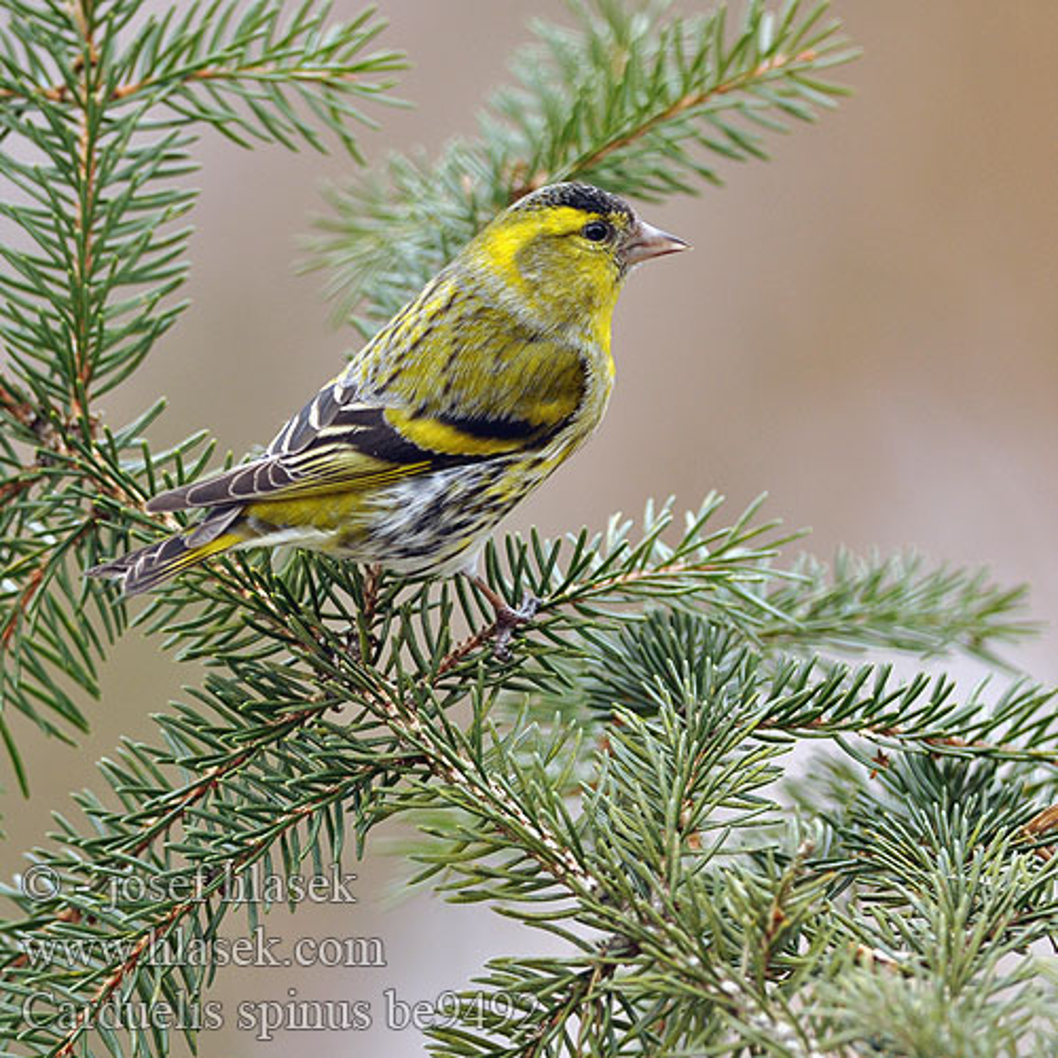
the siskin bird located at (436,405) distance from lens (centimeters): 32.5
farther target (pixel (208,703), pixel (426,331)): pixel (426,331)
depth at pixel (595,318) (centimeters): 35.7
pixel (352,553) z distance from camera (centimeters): 29.5
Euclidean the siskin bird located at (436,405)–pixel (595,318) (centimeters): 4.8
